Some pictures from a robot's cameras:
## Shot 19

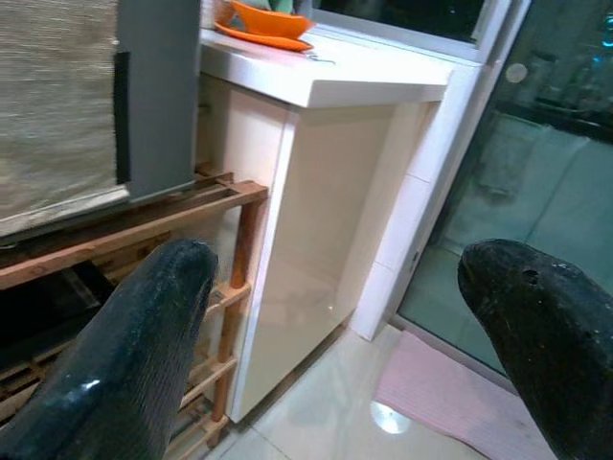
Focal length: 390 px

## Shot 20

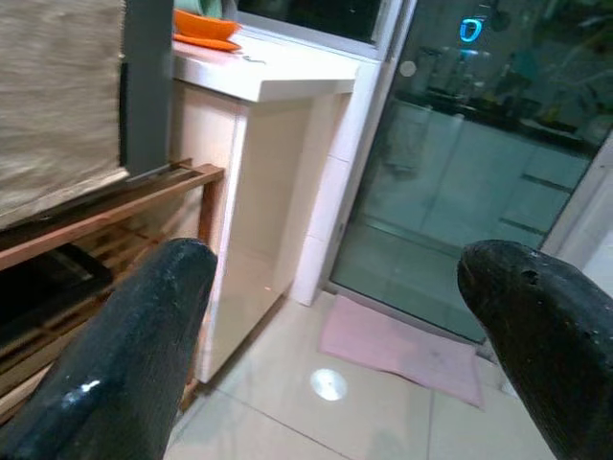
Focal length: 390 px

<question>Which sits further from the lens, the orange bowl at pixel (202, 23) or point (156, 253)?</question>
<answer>The orange bowl at pixel (202, 23).</answer>
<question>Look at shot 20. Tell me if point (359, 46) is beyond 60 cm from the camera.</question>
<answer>Yes.</answer>
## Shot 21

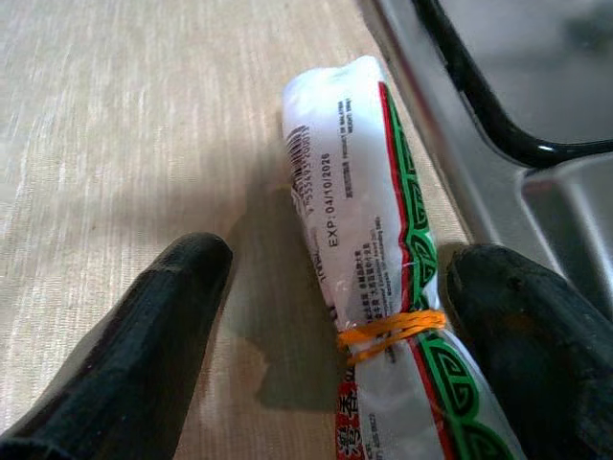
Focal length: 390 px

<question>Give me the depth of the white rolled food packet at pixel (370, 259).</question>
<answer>Around 8.4 cm.</answer>
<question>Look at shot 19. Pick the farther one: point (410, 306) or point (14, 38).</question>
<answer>Point (410, 306).</answer>
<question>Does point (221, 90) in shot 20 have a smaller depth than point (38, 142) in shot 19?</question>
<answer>No.</answer>
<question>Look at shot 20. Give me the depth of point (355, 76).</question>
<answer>Around 102.2 cm.</answer>
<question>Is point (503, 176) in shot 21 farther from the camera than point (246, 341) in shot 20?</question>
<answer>No.</answer>
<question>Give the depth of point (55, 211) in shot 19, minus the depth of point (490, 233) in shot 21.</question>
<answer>23.4 cm.</answer>
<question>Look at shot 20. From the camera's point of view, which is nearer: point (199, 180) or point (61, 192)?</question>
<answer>Point (61, 192).</answer>
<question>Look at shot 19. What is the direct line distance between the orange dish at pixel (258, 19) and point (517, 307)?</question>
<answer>Around 82.9 cm.</answer>
